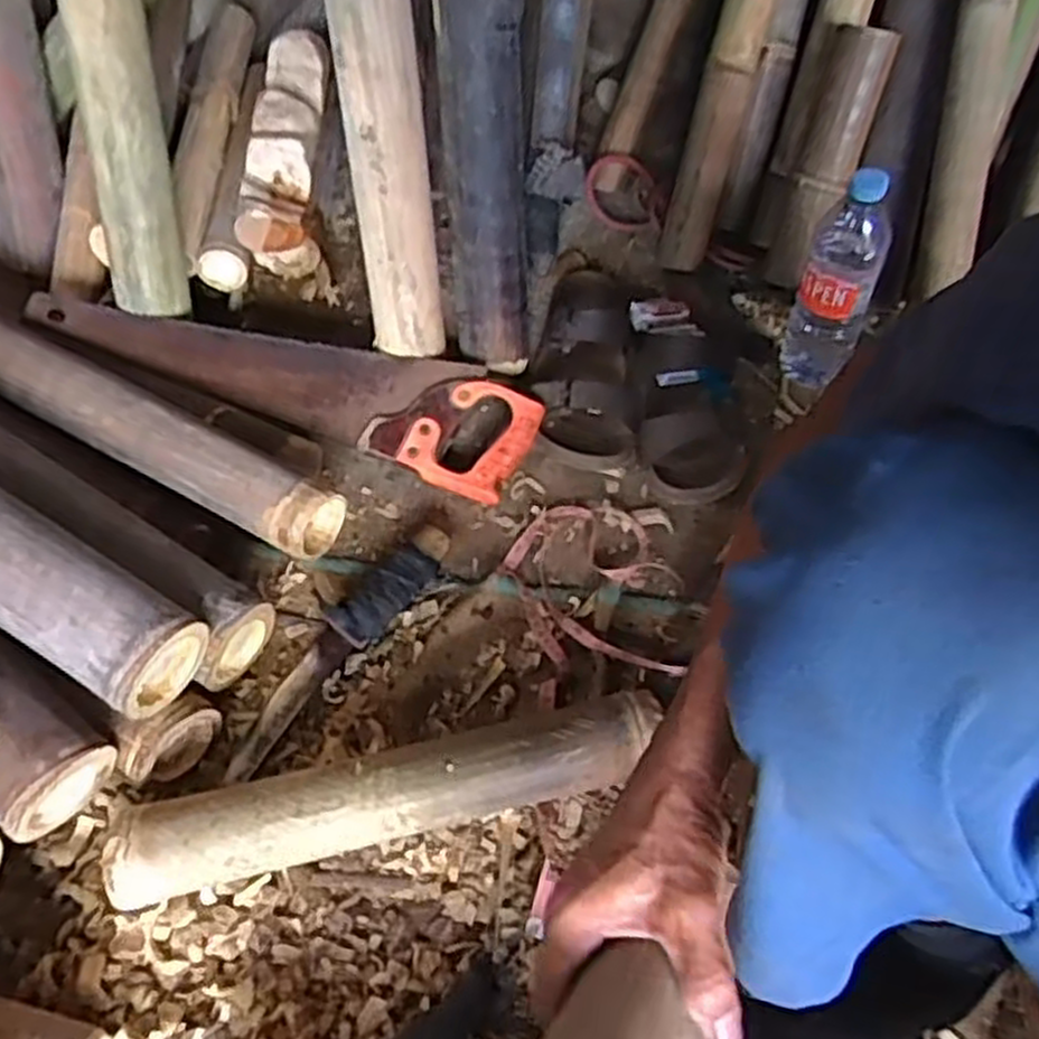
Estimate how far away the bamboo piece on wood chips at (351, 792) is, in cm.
66.4
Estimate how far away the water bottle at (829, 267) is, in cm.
86.8
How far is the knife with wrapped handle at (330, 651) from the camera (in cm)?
75.6
